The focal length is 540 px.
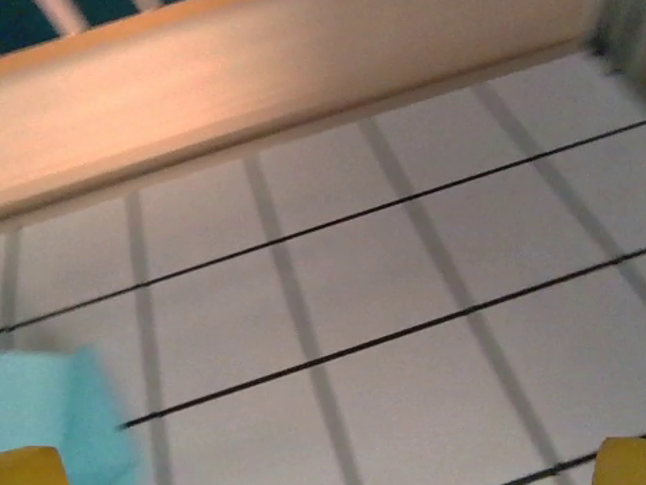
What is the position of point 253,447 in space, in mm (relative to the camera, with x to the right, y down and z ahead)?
(-39, 115, 293)

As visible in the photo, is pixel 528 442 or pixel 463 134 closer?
pixel 528 442

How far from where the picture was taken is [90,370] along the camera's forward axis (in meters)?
0.337

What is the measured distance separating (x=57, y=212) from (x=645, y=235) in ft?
1.421

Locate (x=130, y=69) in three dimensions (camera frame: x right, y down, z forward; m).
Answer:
(-0.143, -0.129, 0.403)

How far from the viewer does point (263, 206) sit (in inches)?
15.98

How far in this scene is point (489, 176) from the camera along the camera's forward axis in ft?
1.294

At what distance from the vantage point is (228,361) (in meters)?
0.329

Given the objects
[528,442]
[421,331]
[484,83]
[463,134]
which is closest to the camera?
[528,442]

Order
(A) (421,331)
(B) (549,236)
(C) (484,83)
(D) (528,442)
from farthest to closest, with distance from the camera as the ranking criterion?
(C) (484,83) > (B) (549,236) > (A) (421,331) > (D) (528,442)

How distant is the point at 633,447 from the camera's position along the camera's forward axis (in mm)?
81

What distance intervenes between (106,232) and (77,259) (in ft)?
0.097

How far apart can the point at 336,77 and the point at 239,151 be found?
10.2 cm

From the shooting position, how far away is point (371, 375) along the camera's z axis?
310 millimetres

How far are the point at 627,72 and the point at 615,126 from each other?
7.6 centimetres

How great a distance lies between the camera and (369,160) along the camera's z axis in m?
0.421

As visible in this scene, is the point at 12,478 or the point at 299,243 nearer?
the point at 12,478

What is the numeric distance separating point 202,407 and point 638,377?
0.247m

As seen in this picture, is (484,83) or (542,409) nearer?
(542,409)

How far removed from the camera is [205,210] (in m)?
0.412

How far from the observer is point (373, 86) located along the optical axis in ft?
1.546

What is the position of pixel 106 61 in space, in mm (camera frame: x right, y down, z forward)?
(-158, -132, 394)

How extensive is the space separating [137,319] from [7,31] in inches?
8.39
